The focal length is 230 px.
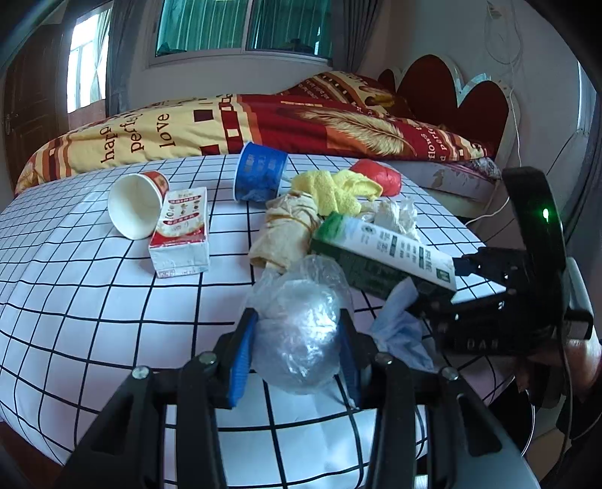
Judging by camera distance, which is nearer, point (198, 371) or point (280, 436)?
point (198, 371)

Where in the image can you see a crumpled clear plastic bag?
[301,330]

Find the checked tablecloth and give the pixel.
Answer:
[94,301]

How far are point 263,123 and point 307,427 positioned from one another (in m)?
0.55

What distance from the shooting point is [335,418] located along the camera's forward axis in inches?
4.27

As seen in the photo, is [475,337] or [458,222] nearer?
[475,337]

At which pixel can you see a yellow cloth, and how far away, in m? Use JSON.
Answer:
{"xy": [339, 188], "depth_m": 0.250}

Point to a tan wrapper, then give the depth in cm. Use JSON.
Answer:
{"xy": [286, 233], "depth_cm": 19.8}

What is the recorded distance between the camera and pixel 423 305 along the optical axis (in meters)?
0.14

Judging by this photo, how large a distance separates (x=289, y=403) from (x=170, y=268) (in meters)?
0.14

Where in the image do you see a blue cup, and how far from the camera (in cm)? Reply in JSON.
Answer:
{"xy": [259, 177], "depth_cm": 24.7}

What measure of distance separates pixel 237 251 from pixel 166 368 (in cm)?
12.9

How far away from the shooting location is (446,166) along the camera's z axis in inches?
24.56

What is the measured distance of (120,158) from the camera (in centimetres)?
40.8

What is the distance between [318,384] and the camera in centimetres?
9.9

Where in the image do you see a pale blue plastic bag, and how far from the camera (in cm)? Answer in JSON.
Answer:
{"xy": [403, 330], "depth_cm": 13.5}

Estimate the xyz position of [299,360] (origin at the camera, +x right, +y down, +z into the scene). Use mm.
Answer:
(2, 47, 97)

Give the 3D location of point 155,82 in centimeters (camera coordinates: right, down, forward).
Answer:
(-115.4, -145.6, 123.8)

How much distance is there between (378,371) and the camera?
2.83 inches

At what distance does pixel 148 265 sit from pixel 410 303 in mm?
228

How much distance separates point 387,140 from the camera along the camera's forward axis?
1.766ft

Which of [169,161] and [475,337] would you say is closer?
[475,337]

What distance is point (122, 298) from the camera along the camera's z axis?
155 mm
